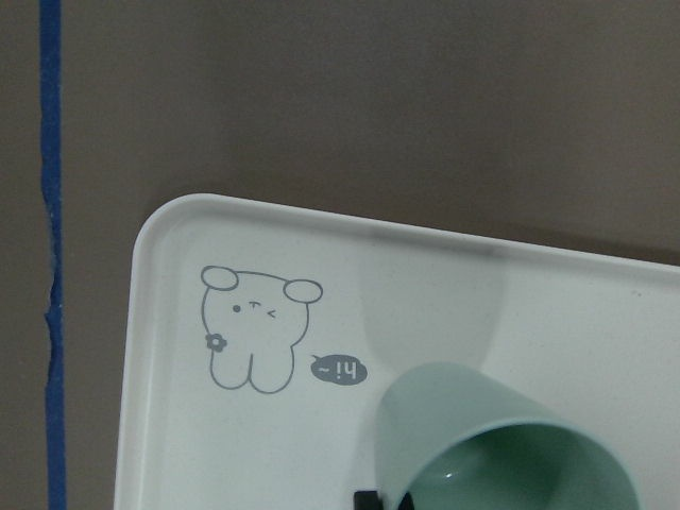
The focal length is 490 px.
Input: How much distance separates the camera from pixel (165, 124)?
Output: 0.233 m.
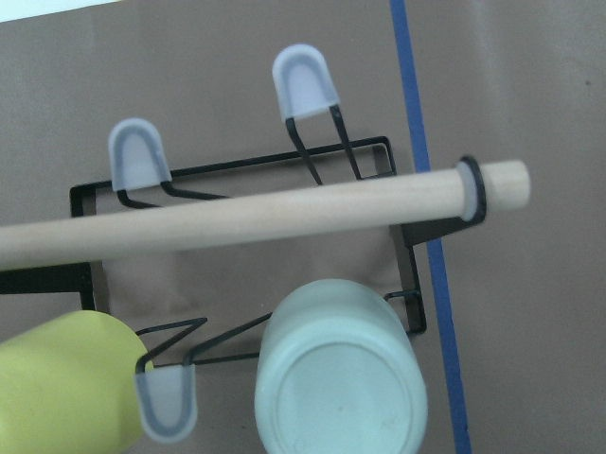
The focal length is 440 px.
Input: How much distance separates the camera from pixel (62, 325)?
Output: 0.197 m.
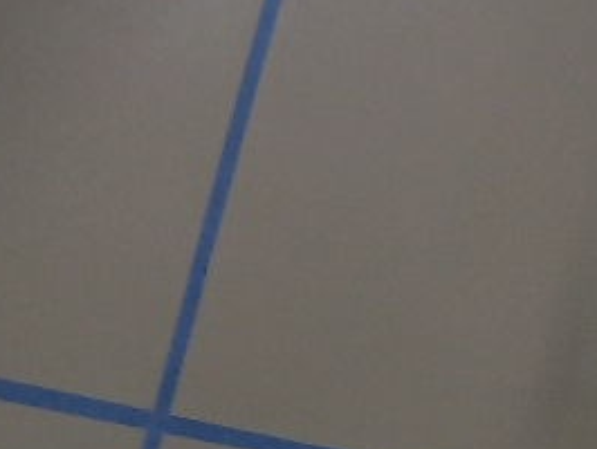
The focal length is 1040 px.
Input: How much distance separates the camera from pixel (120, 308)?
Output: 0.496 m.
